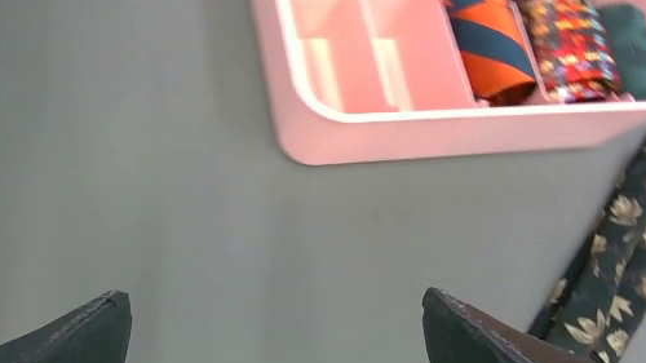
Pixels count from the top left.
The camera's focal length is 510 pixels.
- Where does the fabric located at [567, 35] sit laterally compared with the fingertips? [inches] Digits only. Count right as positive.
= 7.8
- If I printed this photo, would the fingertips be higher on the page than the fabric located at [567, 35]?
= no
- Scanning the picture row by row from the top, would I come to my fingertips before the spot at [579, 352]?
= yes
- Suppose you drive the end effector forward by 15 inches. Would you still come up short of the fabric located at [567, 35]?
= no
